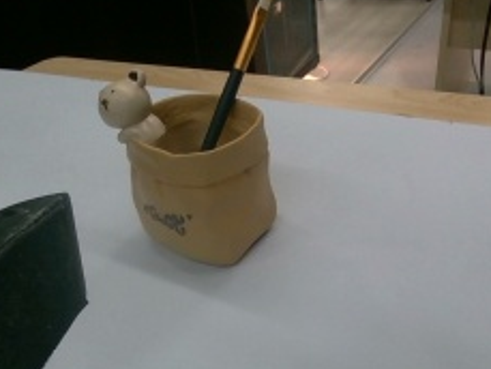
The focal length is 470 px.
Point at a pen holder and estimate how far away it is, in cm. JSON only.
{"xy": [202, 196], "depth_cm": 23.8}
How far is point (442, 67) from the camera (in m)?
1.498
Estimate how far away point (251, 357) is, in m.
0.221
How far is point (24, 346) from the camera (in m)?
0.071
